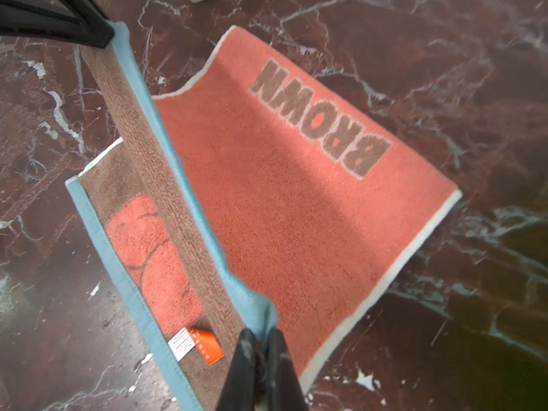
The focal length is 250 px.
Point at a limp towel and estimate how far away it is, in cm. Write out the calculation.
Position in the image: (260, 182)
Endpoints: (126, 303), (309, 75)
Apparent size = √((309 - 126)² + (303 - 75)²) = 292 px
Actual size ≈ 25.5 cm
Depth = focal length · actual size / apparent size = 250 · 25.5 / 292 = 21.8 cm
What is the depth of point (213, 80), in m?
0.273
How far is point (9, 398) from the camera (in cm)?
20.1
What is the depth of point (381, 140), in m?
0.213
